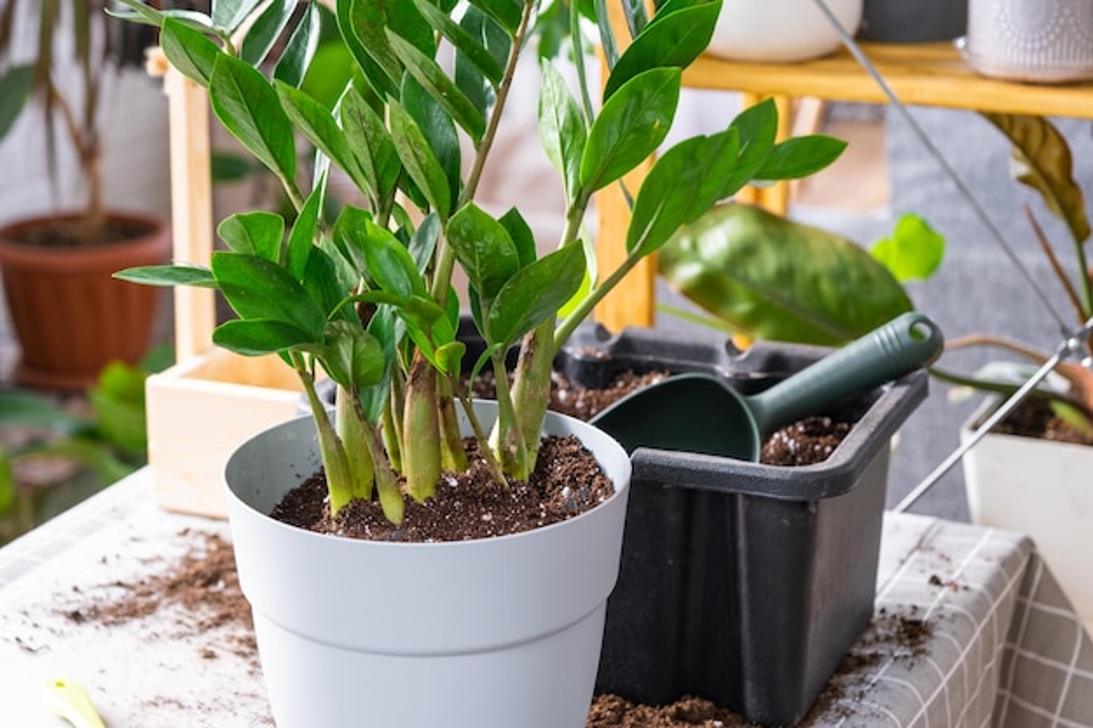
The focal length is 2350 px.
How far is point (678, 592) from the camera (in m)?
1.410
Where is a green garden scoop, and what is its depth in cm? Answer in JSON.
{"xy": [772, 407], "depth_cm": 147.8}
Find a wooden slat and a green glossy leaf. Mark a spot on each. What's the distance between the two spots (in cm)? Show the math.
Wooden slat: pixel (189, 208), depth: about 175.2 cm
Green glossy leaf: pixel (781, 278), depth: about 179.4 cm
Gap in the image plane: about 44.9 cm
Depth gap = 179.4 - 175.2 = 4.2 cm
Distance = sqrt(gap in the image plane^2 + depth gap^2) = sqrt(44.9^2 + 4.2^2) = 45.1 cm
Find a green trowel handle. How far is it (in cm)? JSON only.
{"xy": [849, 372], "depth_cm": 146.4}
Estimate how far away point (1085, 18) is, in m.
1.661
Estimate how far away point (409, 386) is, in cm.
130.4
